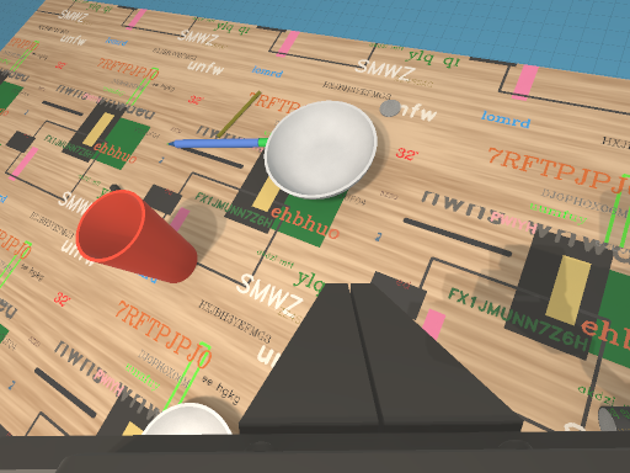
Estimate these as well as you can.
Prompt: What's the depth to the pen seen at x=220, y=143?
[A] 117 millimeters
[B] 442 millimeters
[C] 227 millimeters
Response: B

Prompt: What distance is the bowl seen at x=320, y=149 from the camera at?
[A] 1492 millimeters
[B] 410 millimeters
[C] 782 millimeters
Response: B

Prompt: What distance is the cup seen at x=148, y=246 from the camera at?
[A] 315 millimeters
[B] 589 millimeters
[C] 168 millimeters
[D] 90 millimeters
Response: A

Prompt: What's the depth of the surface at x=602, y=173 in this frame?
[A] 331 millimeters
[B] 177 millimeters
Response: A

